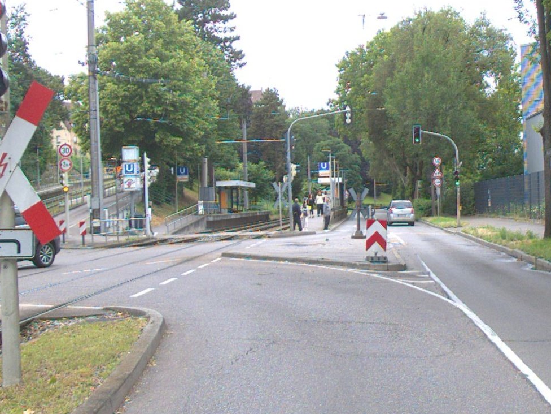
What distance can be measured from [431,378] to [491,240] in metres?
26.2

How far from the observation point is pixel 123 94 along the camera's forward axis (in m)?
57.9

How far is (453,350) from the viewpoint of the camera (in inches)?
371

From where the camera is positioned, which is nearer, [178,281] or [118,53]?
[178,281]

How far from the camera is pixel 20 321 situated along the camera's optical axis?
12929 mm

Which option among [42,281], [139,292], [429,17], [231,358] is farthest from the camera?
[429,17]

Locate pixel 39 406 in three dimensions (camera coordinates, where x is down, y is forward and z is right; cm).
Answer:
(132, 662, -163)

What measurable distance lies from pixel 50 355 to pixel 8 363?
14.6 inches

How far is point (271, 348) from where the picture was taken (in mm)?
9614

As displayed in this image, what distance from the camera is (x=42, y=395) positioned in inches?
277

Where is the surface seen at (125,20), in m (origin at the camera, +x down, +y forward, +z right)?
(-11.41, 60.14, -9.58)

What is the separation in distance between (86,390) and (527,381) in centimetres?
365

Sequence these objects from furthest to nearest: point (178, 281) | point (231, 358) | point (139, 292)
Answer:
1. point (178, 281)
2. point (139, 292)
3. point (231, 358)

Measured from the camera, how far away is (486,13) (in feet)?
243

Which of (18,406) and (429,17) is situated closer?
(18,406)

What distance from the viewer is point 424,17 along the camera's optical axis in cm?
7384

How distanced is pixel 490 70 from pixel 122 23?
2926 centimetres

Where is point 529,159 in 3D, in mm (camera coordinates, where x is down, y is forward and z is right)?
(-3451, 67695, 19257)

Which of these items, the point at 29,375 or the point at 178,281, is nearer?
the point at 29,375

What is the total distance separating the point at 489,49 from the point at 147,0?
27.7m

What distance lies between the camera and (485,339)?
1035 cm

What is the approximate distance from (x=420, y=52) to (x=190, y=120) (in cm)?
1820

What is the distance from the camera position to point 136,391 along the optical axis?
752 centimetres
